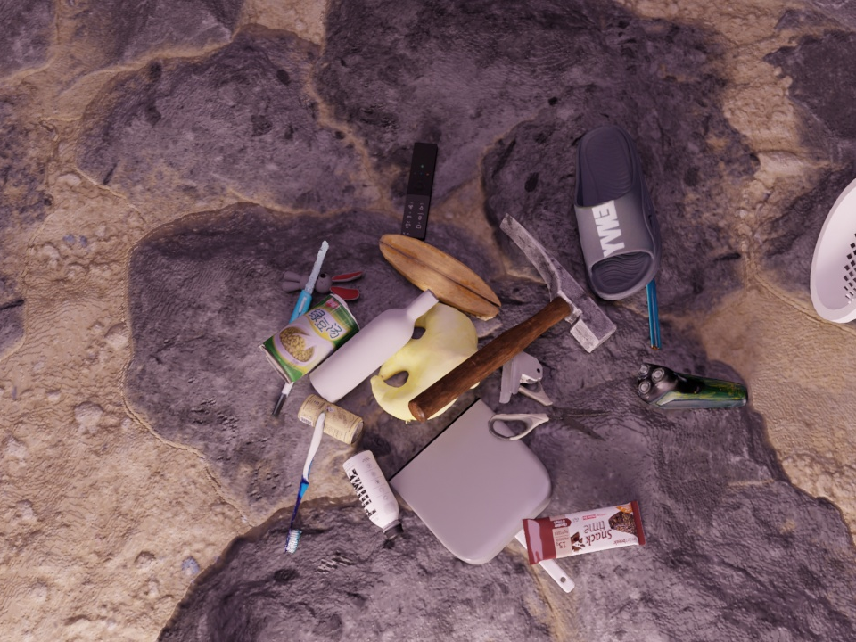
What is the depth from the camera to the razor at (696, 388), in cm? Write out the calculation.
Edge pixels: (636, 380), (745, 404)
True size parallel to the image plane ≈ 14.4 cm
Size in pixels = √((745 - 636)² + (404 - 380)²) = 112 px
Focal length ≈ 820 px
Depth = focal length · true size / size in pixels = 820 · 14.4 / 112 = 105.4 cm
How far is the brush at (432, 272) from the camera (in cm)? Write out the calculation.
Edge pixels: (379, 239), (499, 311)
True size parallel to the image plane ≈ 19.3 cm
Size in pixels = √((499 - 379)² + (311 - 239)²) = 140 px
Depth = focal length · true size / size in pixels = 820 · 19.3 / 140 = 113.0 cm
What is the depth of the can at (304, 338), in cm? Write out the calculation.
Edge pixels: (273, 367), (349, 311)
True size parallel to the image plane ≈ 12.7 cm
Size in pixels = √((349 - 273)² + (367 - 311)²) = 94 px
Depth = focal length · true size / size in pixels = 820 · 12.7 / 94 = 110.8 cm
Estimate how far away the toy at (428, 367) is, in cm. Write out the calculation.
Edge pixels: (465, 315), (382, 408)
True size parallel to the image plane ≈ 16.6 cm
Size in pixels = √((465 - 382)² + (408 - 315)²) = 125 px
Depth = focal length · true size / size in pixels = 820 · 16.6 / 125 = 108.9 cm
